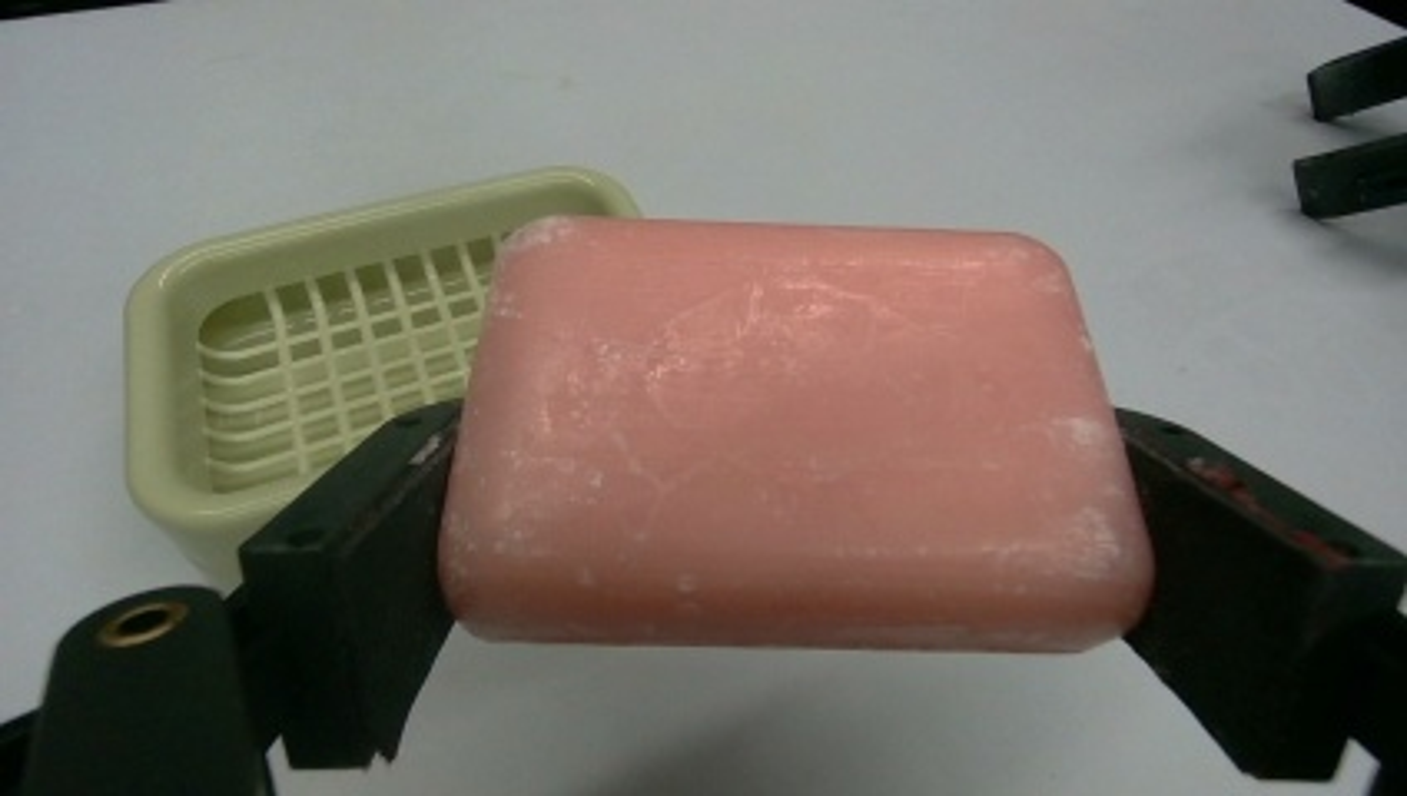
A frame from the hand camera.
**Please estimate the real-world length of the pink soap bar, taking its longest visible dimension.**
0.069 m

